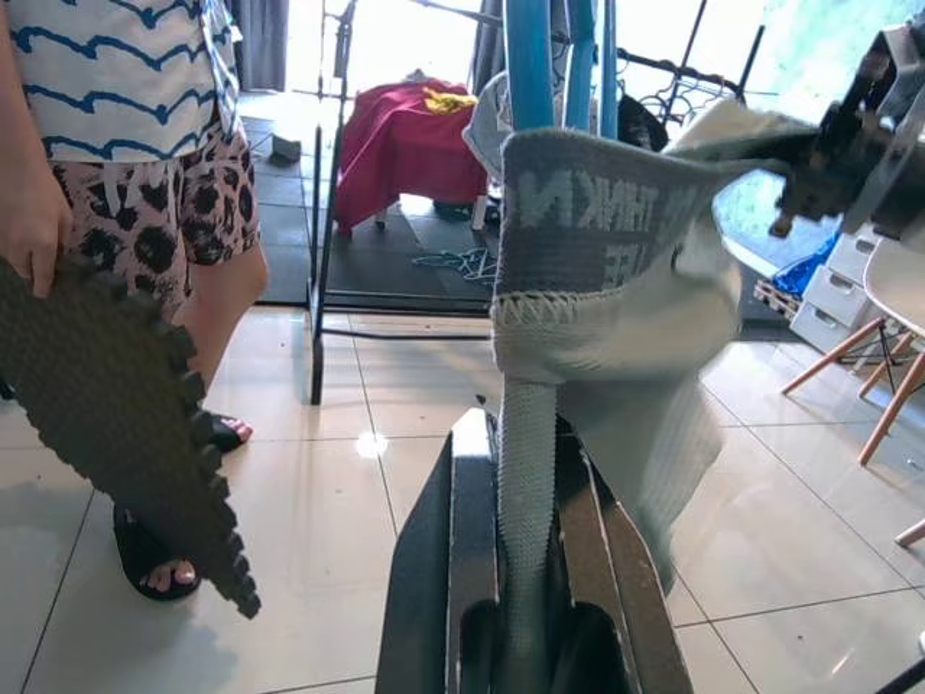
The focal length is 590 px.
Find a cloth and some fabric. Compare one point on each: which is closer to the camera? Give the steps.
Cloth: at (126, 80), depth ≈ 65.0 cm
Fabric: at (152, 217), depth ≈ 71.5 cm
Compare the depths: 65.0 < 71.5
Answer: cloth
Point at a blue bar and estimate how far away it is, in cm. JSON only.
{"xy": [528, 90], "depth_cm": 7.4}
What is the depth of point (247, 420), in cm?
136.1
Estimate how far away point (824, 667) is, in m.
1.070
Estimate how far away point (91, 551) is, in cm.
101.5
